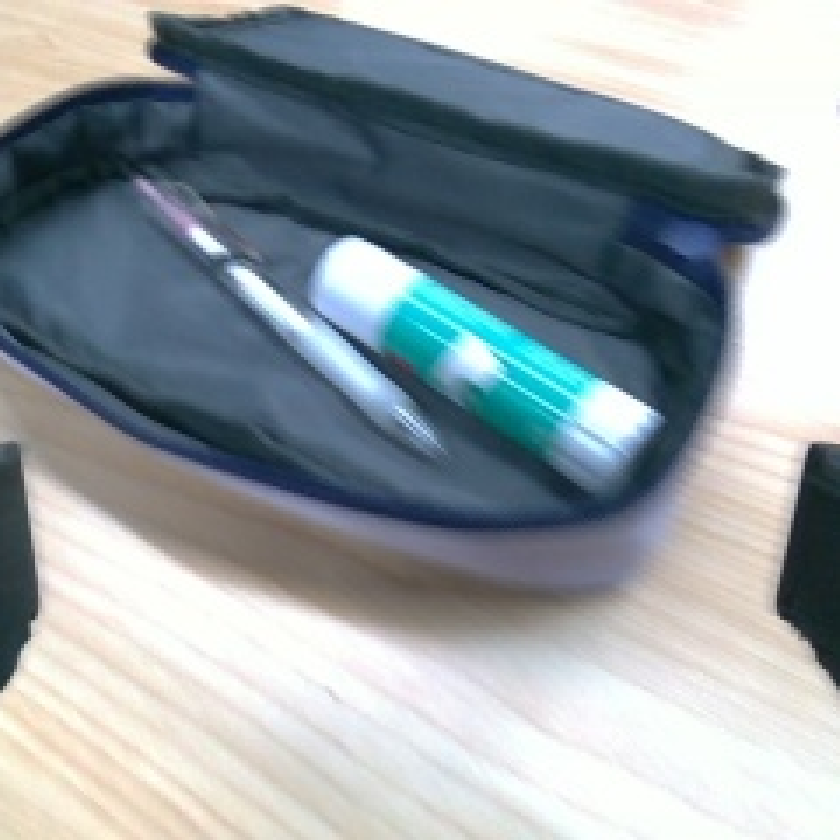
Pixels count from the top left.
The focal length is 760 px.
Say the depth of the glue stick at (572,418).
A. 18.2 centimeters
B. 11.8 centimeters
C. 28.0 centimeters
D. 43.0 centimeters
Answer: A.
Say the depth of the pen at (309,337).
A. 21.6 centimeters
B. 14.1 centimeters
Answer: A.
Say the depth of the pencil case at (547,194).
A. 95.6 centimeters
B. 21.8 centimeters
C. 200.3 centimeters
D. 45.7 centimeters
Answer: B.
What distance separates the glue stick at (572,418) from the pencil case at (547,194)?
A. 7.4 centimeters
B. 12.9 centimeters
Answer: A.
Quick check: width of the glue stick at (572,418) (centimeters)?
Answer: 2.3 centimeters
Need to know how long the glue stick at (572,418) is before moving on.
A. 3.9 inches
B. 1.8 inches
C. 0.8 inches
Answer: A.
